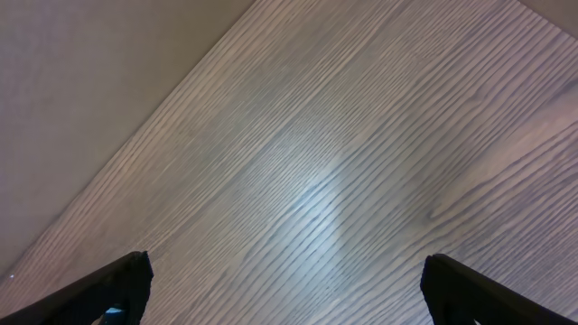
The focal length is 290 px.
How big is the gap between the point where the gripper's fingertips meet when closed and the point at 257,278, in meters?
0.320

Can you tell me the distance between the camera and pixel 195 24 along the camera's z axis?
15.60 inches

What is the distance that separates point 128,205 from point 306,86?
0.322m

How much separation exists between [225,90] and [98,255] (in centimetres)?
32.2

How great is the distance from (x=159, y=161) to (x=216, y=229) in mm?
139

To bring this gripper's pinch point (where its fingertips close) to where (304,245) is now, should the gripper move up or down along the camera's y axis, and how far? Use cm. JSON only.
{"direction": "down", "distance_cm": 7.3}

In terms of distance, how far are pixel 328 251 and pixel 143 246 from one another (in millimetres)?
274

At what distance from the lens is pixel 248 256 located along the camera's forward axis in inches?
15.52

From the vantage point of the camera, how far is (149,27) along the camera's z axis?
35.7cm

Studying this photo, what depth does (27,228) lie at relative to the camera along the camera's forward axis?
18.05 inches

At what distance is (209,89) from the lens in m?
0.435

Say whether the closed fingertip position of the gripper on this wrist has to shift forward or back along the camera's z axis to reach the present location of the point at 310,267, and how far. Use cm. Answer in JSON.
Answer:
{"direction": "forward", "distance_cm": 27.9}

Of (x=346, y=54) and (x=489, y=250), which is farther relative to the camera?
(x=346, y=54)

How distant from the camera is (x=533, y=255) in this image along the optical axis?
1.036 feet

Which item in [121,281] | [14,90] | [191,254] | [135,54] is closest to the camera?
[121,281]

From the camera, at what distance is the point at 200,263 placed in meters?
0.410

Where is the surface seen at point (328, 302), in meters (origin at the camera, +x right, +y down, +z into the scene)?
(0.052, 0.177, 0.364)

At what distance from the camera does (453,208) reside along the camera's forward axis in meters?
0.341

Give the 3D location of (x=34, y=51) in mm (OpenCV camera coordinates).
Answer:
(-255, -112, 294)

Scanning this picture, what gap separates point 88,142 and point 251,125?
0.237 m

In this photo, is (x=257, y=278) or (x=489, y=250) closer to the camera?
(x=489, y=250)

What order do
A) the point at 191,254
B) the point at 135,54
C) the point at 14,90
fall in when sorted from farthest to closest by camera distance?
the point at 191,254
the point at 135,54
the point at 14,90

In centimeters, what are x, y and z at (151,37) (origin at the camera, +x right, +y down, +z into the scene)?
(-17.1, -15.7, 36.7)

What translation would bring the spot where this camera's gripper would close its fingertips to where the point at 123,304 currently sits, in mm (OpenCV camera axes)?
(-46, 5, -13)

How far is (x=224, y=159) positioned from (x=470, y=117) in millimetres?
320

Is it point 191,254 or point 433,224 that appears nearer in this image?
point 433,224

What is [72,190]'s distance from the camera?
0.461 m
